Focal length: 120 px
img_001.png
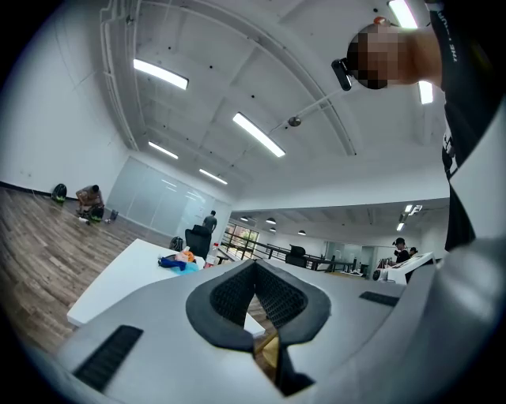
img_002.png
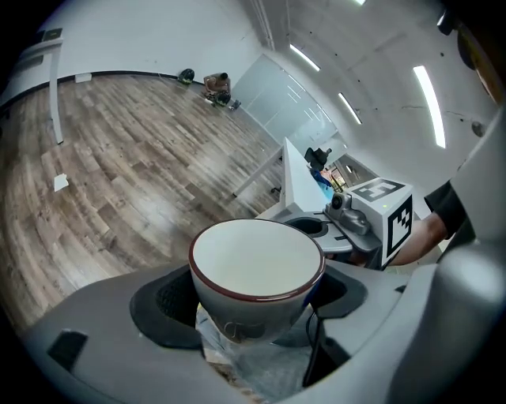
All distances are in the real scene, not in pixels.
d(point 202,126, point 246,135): 1.31 m.
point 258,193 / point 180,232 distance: 1.15 m.
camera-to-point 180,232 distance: 0.73 m.
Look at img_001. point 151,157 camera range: 4.15 m.
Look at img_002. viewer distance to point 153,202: 0.69 m.
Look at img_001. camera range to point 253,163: 4.45 m.
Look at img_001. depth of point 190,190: 5.09 m.
